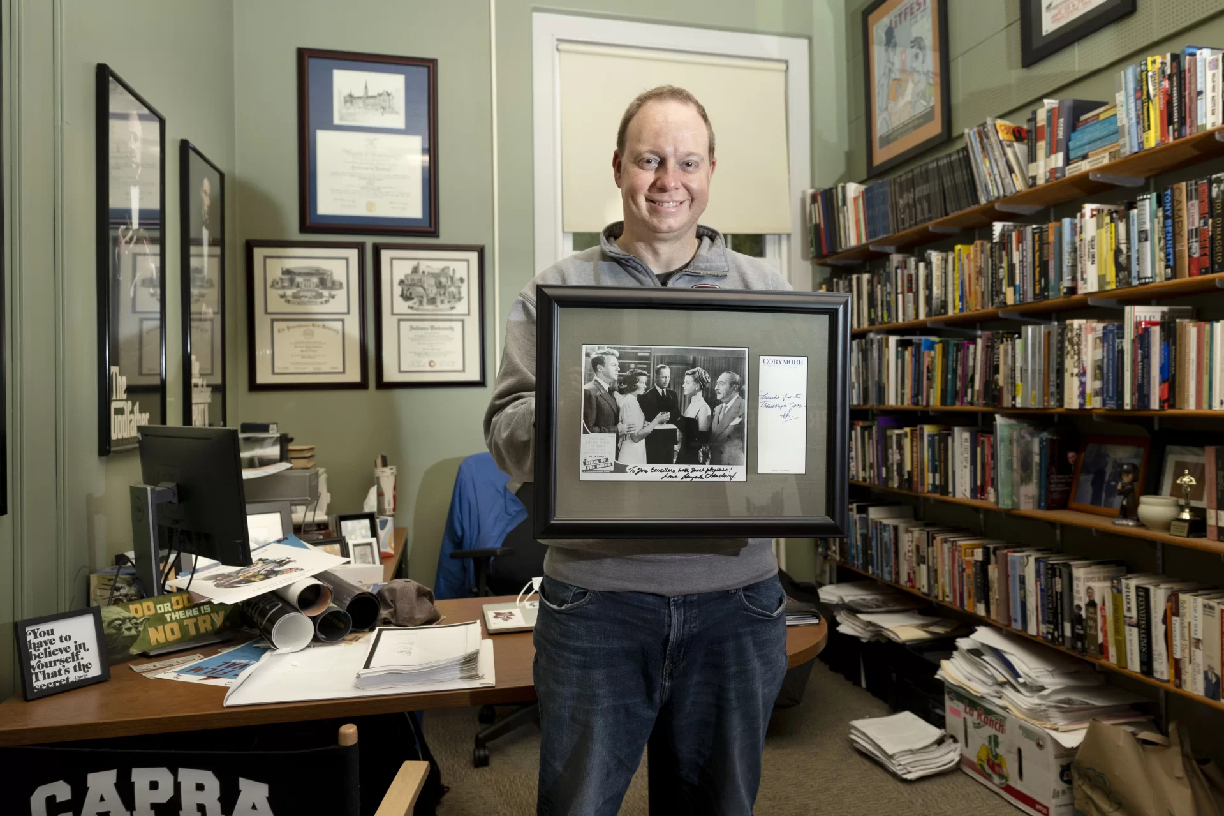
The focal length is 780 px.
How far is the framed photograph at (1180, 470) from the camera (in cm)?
213.3
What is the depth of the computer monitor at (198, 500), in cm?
163.8
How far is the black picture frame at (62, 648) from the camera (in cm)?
136.9
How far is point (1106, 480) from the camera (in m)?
2.385
